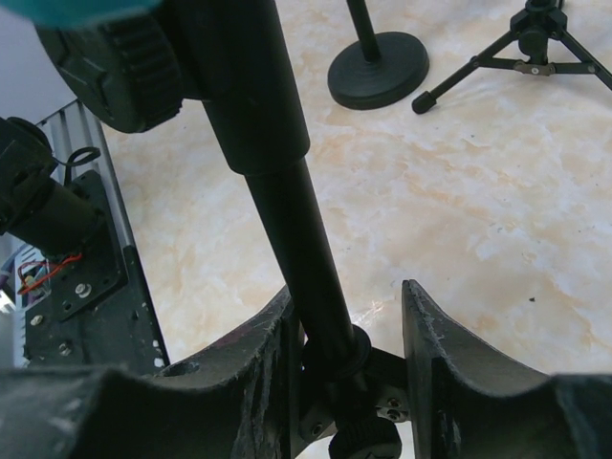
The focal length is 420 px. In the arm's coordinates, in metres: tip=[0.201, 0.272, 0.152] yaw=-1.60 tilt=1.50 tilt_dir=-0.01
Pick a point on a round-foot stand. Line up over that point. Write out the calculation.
Round-foot stand: pixel (369, 85)
Where the gripper would land: (422, 393)
Error right in the image ≈ -0.025 m
Error up in the image ≈ 0.292 m
Image right, in the arm's axes = (cos(yaw), sin(yaw)) = (cos(-1.60), sin(-1.60)) = (-0.029, -1.000)
Image up, in the arm's axes = (-sin(yaw), cos(yaw)) = (1.000, -0.029)
Move = error right · image right + error up · image up = -0.025 · (-0.029, -1.000) + 0.292 · (1.000, -0.029) = (0.293, 0.017) m
Target = tip + move = (0.201, 0.272) + (0.293, 0.017) = (0.494, 0.289) m
Length of the move = √(0.293² + 0.017²) = 0.293 m
Lined up before the move (within 0.02 m)? 0.293 ≥ 0.02, so no
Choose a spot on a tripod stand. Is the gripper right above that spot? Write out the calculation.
Tripod stand: pixel (538, 24)
Where the gripper would land: (422, 393)
Error right in the image ≈ 0.125 m
Error up in the image ≈ 0.247 m
Image right, in the arm's axes = (cos(yaw), sin(yaw)) = (cos(-1.60), sin(-1.60)) = (-0.029, -1.000)
Image up, in the arm's axes = (-sin(yaw), cos(yaw)) = (1.000, -0.029)
Move = error right · image right + error up · image up = 0.125 · (-0.029, -1.000) + 0.247 · (1.000, -0.029) = (0.243, -0.132) m
Target = tip + move = (0.201, 0.272) + (0.243, -0.132) = (0.444, 0.140) m
Length of the move = √(0.243² + (-0.132)²) = 0.277 m
Lined up (within 0.02 m)? 0.277 ≥ 0.02, so no
